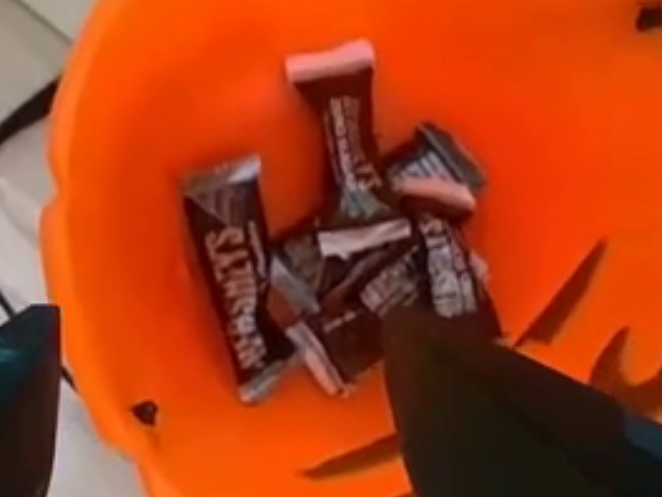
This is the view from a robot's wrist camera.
Query: Range to the point at (x=279, y=360)? Report lengths in inches. A rough figure will do. Digits only.
Result: 12
Query: What is the distance between the camera and the orange bucket at (x=447, y=217)? Report lengths in inches. A rough figure will do. Digits only.
Result: 12
Query: Assess if the point at (x=475, y=470) is at a larger distance from the camera than the point at (x=196, y=347). Answer yes or no.
Result: No.
Query: Am I right that the point at (x=650, y=239) is closer to the camera than the point at (x=144, y=438), or not? Answer yes or no.
Result: No.
Query: Which is further off, the point at (x=342, y=26) or the point at (x=660, y=212)?
Result: point at (x=342, y=26)
Query: For the log: distance between the point at (x=342, y=26) and the orange bucket at (x=447, y=217)? Report lengths in inches. A rough figure will do. Digits only.
Result: 3
